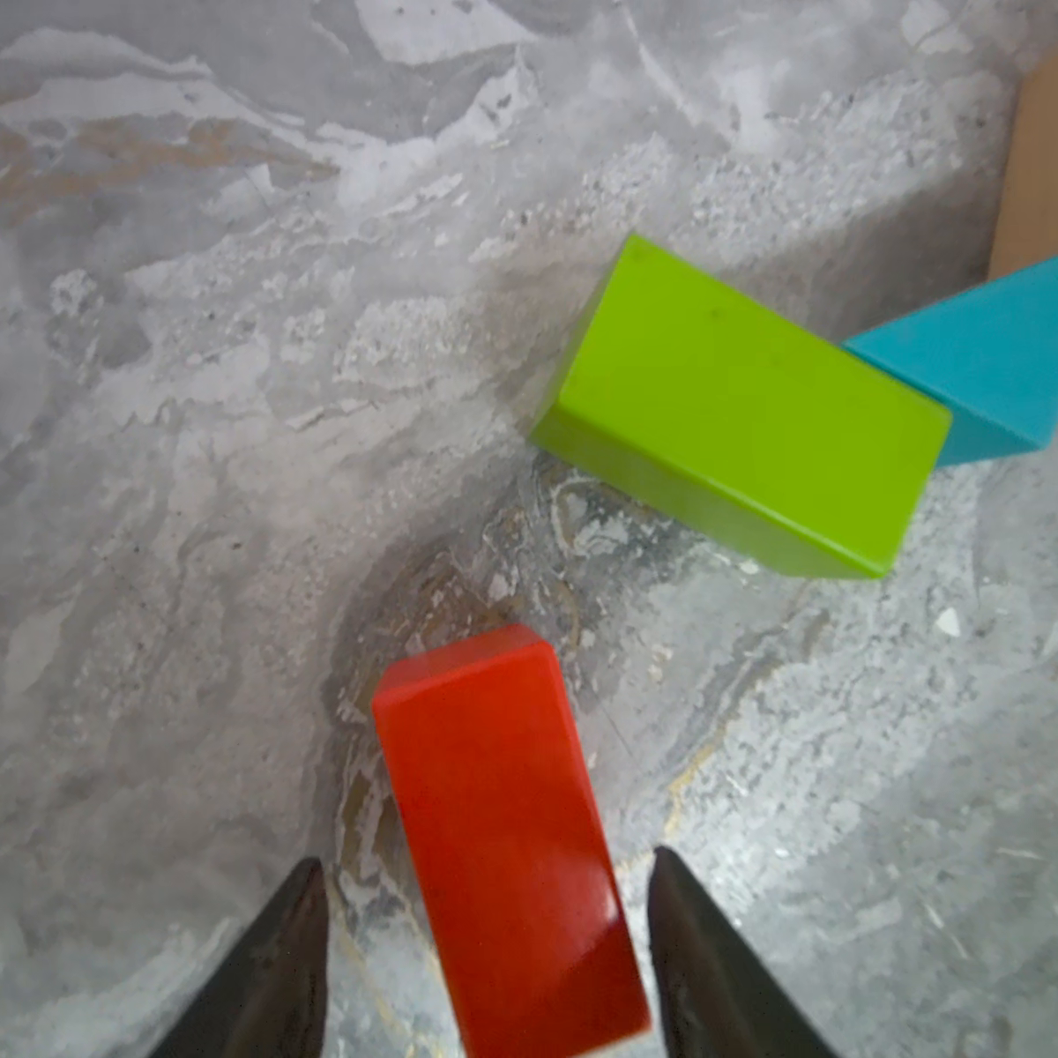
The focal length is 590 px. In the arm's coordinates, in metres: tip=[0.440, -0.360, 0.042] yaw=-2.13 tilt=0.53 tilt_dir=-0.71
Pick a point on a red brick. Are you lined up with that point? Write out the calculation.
Red brick: at (480, 732)
Going straight down, the gripper lands at: (487, 876)
Offset right in the picture ≈ -0.002 m
Offset up in the picture ≈ 0.024 m
Picture right, in the arm's axes = (cos(yaw), sin(yaw)) = (cos(-2.13), sin(-2.13)) = (-0.531, -0.848)
Picture up, in the arm's axes = (-sin(yaw), cos(yaw)) = (0.848, -0.531)
Move = offset right * picture right + offset up * picture up = -0.002 * (-0.531, -0.848) + 0.024 * (0.848, -0.531) = (0.021, -0.011) m
New position = tip + move = (0.440, -0.360) + (0.021, -0.011) = (0.461, -0.371) m
Distance to move = sqrt(0.021^2 + (-0.011)^2) = 0.024 m
Lined up (within 0.02 m)? 0.024 >= 0.02, so no
